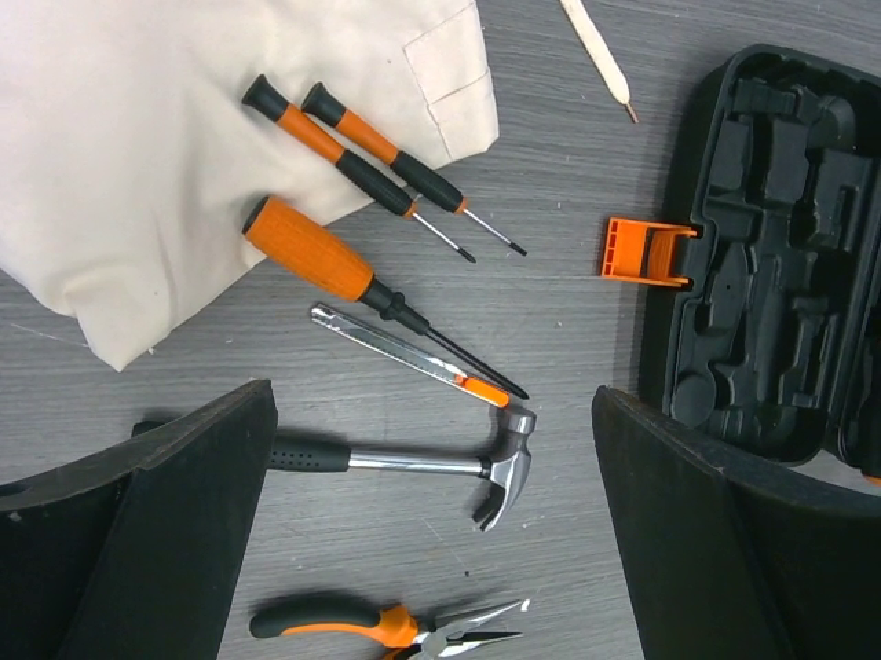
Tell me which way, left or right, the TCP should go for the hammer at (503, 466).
The hammer at (503, 466)? right.

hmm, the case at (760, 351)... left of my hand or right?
right

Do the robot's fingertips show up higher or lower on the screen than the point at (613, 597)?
The robot's fingertips are higher in the photo.

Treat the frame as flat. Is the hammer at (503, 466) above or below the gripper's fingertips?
In the frame, the hammer at (503, 466) is below the gripper's fingertips.

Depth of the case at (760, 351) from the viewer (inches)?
Depth: 14.2 inches.

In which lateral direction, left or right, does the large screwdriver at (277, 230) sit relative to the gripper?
Left, no doubt.

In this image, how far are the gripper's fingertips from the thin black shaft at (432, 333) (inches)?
It's 5.8 inches.

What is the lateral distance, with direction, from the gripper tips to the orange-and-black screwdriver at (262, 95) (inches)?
Best guess: 3.0 inches to the left.

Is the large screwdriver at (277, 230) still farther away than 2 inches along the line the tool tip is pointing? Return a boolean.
True

